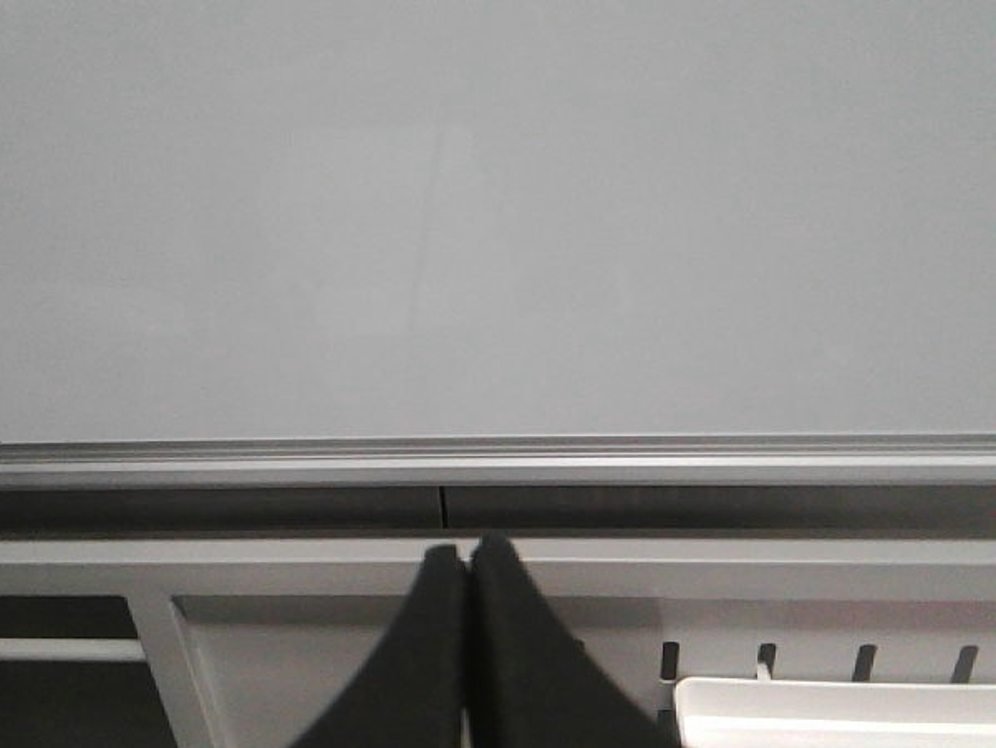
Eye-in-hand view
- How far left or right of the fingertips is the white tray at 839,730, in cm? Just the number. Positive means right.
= 15.8
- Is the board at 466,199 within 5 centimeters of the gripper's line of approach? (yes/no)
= yes
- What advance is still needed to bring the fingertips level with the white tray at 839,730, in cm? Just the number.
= 17.2
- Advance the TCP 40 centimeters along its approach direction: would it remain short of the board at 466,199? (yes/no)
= no
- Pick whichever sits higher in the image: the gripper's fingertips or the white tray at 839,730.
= the gripper's fingertips
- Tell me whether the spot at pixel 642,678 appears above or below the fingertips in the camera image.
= below
